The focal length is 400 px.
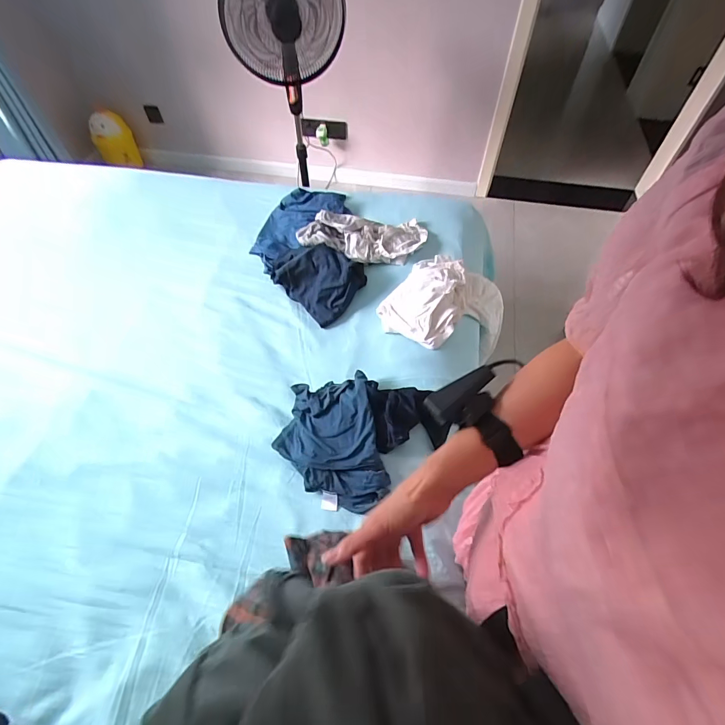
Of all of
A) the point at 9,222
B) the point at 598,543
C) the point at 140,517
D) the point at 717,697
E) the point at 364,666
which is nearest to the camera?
the point at 717,697

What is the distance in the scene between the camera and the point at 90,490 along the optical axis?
0.766 meters

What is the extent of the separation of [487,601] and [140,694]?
56.9 centimetres

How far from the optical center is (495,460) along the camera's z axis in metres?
0.382

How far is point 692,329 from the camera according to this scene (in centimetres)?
15.4

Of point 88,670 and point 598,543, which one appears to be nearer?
point 598,543

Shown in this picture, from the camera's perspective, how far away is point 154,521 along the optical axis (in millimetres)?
729

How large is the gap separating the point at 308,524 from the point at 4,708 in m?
0.498

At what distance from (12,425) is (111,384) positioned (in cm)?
20.3

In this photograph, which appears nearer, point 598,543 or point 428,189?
point 598,543

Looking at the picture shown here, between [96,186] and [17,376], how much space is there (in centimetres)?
78.5

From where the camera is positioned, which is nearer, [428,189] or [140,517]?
[140,517]

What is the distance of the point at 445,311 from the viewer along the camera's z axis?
3.019 ft

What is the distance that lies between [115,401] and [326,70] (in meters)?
1.510

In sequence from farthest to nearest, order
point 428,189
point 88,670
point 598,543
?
point 428,189, point 88,670, point 598,543

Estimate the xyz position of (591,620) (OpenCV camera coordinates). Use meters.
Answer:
(0.089, 0.100, 0.156)

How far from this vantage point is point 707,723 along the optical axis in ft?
0.394

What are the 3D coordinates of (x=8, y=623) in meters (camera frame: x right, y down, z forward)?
(-0.567, 0.419, 0.645)

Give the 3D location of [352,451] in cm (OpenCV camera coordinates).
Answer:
(-1.9, 16.8, 75.5)

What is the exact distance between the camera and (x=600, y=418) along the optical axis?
0.548ft

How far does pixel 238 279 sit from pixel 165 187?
54.2 cm

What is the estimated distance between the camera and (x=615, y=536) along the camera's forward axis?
15.0cm

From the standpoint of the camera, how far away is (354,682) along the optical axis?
182 millimetres
